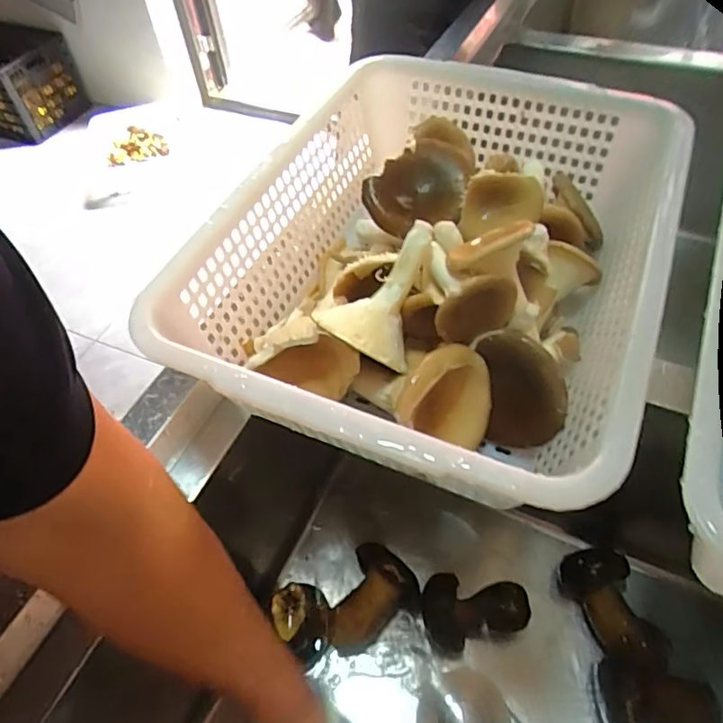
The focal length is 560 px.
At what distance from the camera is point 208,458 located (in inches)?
16.70

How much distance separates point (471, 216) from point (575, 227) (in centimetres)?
8.1

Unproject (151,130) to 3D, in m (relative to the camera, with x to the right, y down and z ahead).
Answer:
(-0.800, -0.879, 2.131)

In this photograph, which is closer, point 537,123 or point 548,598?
point 537,123

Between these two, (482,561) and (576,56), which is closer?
(482,561)

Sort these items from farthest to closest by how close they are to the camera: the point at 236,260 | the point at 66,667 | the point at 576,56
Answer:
the point at 576,56
the point at 236,260
the point at 66,667

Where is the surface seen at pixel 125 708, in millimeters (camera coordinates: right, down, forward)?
(-227, 333, 537)

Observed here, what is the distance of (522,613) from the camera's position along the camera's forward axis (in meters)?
0.534

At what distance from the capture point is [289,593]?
0.517 metres

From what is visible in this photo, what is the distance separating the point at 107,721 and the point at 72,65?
244.9cm

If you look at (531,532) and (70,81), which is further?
(70,81)

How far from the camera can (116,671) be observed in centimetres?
53.6

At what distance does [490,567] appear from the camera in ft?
2.013

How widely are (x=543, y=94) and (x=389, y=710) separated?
595mm

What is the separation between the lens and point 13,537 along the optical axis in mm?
253

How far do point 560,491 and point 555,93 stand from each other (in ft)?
1.218

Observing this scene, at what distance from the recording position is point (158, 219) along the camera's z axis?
2.060 metres

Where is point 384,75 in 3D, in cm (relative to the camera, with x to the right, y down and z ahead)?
(2.2, -27.6, 53.9)

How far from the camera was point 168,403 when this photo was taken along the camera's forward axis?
43.5 centimetres

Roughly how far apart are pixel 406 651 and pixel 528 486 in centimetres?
36.7

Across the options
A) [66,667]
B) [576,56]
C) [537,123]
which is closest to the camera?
[66,667]

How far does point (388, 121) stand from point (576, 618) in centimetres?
54.7

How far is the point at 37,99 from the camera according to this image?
7.245 feet
